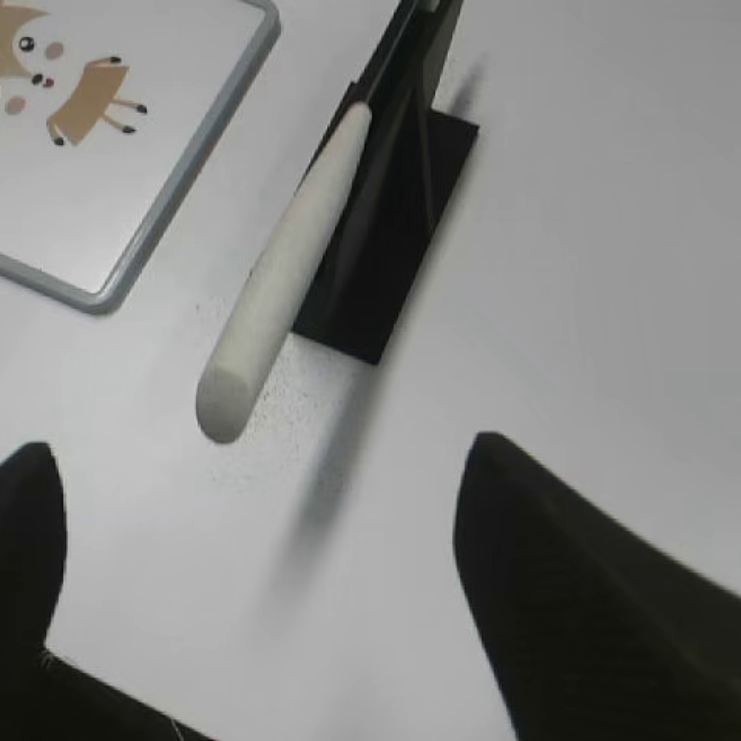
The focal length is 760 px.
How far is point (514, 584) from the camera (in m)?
0.100
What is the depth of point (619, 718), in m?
0.076
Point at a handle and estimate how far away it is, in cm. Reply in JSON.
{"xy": [277, 286], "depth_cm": 23.6}
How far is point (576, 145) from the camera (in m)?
0.417
